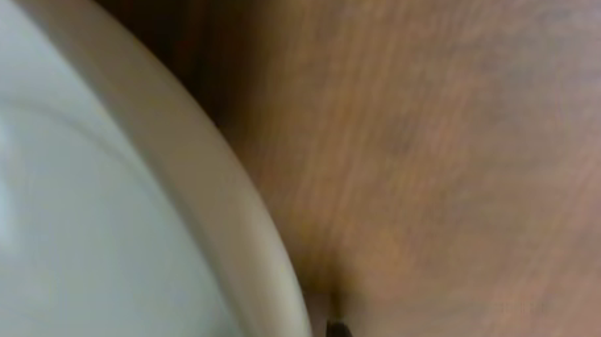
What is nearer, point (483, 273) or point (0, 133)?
point (483, 273)

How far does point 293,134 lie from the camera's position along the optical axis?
88 millimetres

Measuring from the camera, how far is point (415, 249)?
0.087m

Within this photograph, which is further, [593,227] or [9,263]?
[9,263]

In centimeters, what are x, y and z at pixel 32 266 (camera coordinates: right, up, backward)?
(-8.0, -2.9, -12.5)

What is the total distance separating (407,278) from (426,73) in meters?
0.042

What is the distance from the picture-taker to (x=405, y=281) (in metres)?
0.090

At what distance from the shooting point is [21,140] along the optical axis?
11.4cm

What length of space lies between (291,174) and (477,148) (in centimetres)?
3.7

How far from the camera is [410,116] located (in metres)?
0.081

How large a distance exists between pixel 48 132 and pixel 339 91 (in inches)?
3.07

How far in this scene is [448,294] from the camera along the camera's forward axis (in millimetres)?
88

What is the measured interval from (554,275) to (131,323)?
10.7 centimetres

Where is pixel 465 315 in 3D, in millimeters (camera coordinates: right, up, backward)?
(35, -31, -88)

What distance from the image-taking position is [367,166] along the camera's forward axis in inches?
3.36

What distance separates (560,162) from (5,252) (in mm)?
147

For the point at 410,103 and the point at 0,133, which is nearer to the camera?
the point at 410,103

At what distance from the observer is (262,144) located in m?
0.090

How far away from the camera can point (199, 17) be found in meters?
0.087

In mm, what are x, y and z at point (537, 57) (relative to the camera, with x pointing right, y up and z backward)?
(39, 18, -72)

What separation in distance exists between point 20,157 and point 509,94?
0.120m
